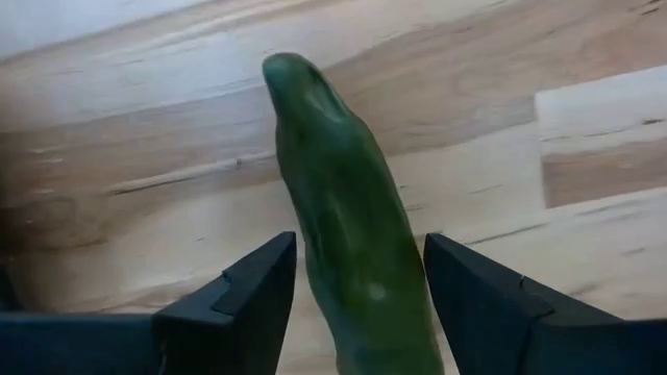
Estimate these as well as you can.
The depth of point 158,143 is 0.128 metres.
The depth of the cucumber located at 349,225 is 0.106 metres.
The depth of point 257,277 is 0.072 metres.
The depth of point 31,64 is 0.123 metres.
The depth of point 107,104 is 0.126 metres.
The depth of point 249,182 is 0.130 metres.
